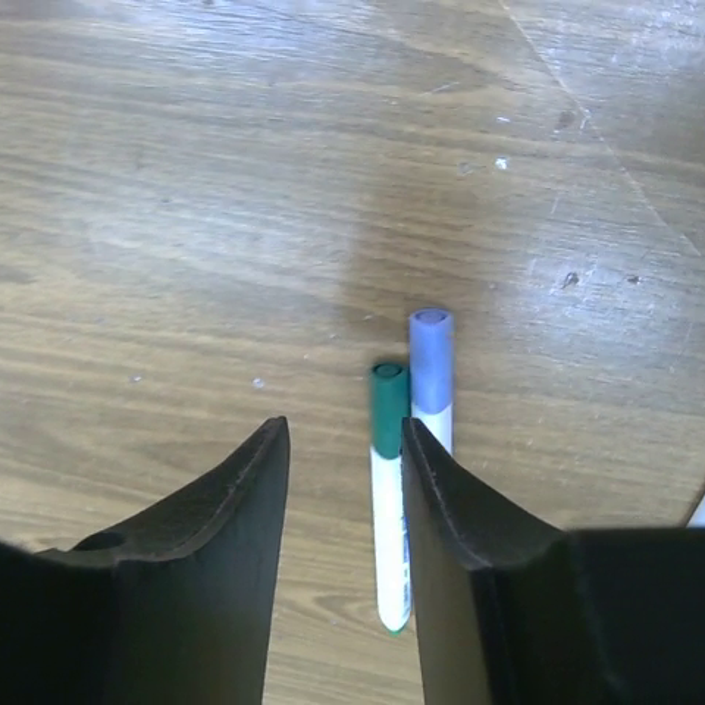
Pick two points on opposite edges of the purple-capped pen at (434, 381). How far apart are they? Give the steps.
Physical span ~ 1.4 cm
Edges: (410, 381), (454, 381)
Span in pixels = 454 - 410 = 44 px
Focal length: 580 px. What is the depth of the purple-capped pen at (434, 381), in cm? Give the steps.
Depth = focal length * physical span / span in pixels = 580 * 1.4 / 44 = 18.5 cm
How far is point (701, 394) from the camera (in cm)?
17.4
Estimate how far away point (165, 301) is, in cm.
18.5
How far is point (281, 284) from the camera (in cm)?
17.6
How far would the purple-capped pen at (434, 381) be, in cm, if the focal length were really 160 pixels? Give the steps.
Depth = focal length * physical span / span in pixels = 160 * 1.4 / 44 = 5.1 cm
